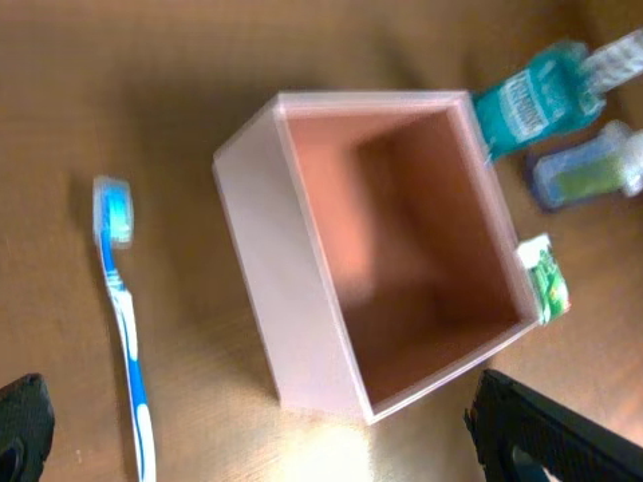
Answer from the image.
Sideways bump of the blue bottle @ (545,102) with the gripper: trailing edge is left or right, camera view?
Left.

Gripper's leading side when heading for the blue bottle @ (545,102), camera view: left or right?
Right.

